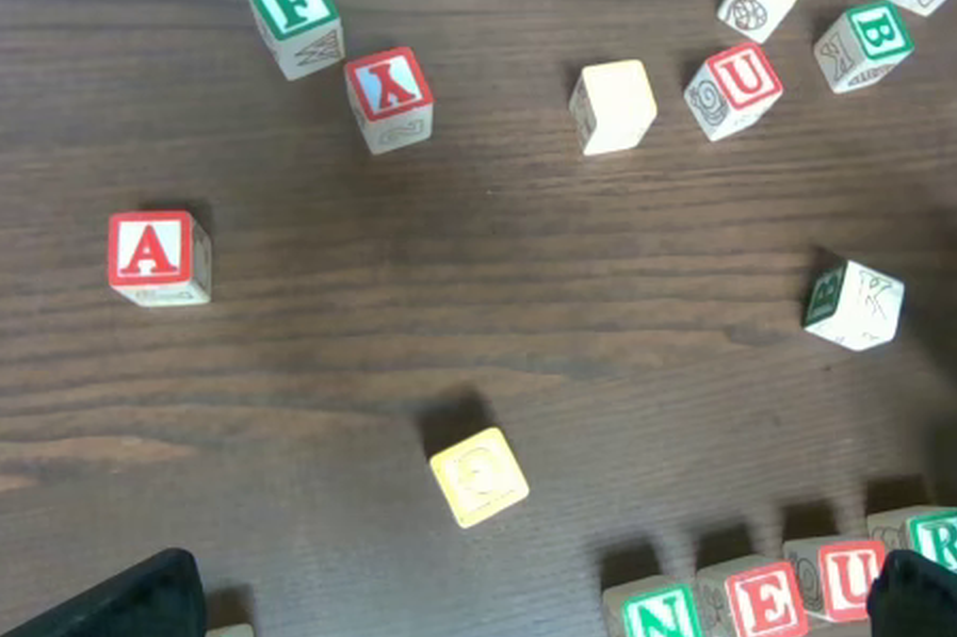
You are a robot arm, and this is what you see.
To reach the green-lettered cube near column 651, row 603, does the yellow cube near column 480, row 480 need to go left or right, judging by the image?
right
Answer right or left: where is the pale cube near column 855, row 295 relative to the green-lettered cube near column 651, row 603 in the photo?
right
To land on the pale cube near column 855, row 295, should the green-lettered cube near column 651, row 603 move up or down on screen?
up
Toward the yellow cube near column 480, row 480, does the pale cube near column 855, row 295 need to move up or down in the image?
down
Is the yellow cube near column 480, row 480 too wide relative to a 0.02 metres gripper opening? Answer yes or no.
yes
